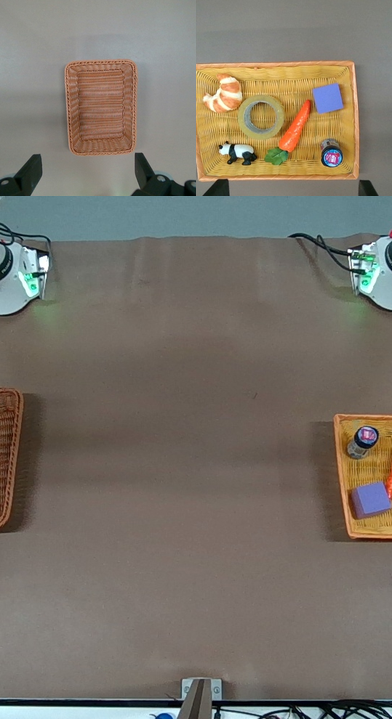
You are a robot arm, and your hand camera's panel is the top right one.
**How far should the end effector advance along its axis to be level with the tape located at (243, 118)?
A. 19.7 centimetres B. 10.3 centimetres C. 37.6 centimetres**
C.

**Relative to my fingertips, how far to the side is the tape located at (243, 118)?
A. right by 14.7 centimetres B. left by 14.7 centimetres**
B.

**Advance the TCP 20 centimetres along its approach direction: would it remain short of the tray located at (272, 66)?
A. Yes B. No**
A.

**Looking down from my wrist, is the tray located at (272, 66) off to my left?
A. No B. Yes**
B.

